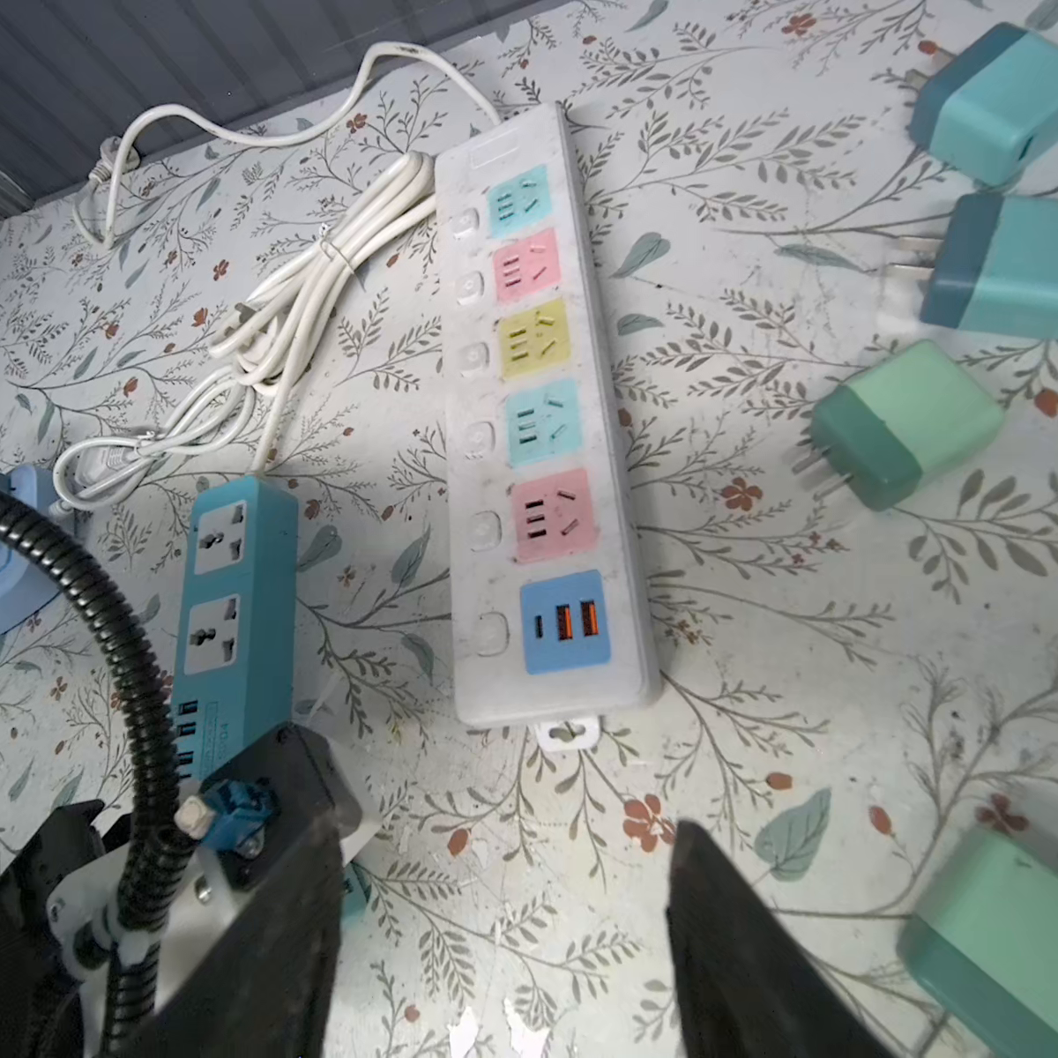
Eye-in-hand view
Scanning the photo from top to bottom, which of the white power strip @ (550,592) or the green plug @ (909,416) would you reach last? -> The white power strip
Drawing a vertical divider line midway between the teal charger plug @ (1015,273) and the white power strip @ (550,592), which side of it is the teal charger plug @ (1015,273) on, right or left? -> Right
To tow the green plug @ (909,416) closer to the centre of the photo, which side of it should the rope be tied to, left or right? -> Left
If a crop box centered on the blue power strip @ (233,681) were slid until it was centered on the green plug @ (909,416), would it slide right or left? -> Right
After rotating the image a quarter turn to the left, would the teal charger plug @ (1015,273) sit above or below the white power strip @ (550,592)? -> Above
